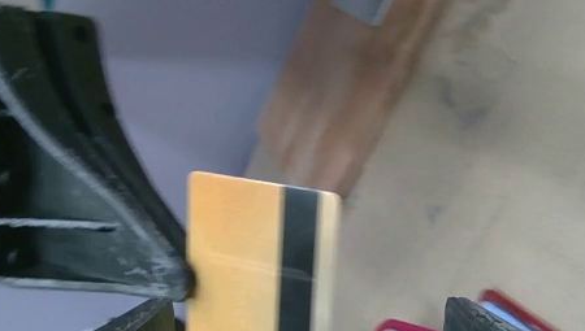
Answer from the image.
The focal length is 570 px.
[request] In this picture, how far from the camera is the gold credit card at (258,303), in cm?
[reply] 17.6
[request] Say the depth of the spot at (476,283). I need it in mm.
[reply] 343
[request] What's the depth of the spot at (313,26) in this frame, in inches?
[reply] 24.2
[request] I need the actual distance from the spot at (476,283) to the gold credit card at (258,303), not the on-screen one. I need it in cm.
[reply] 21.2
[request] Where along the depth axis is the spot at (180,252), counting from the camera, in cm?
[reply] 18.9
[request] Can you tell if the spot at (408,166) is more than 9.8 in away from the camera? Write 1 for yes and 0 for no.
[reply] 1
